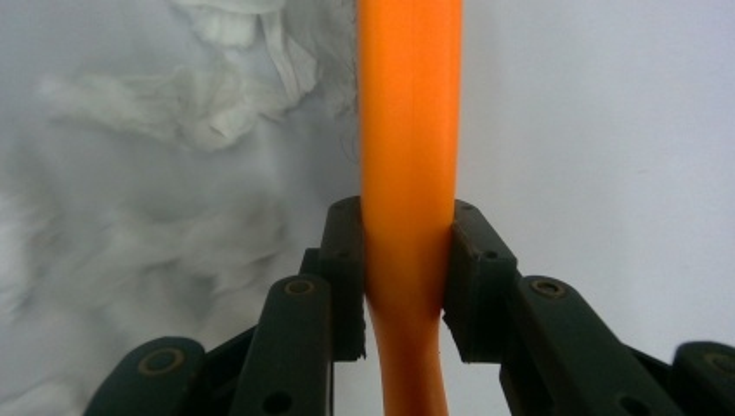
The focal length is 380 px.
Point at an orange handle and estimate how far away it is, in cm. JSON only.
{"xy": [409, 28], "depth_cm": 7.6}
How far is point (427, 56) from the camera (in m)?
0.08
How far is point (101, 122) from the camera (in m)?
0.13
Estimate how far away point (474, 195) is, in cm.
16.7
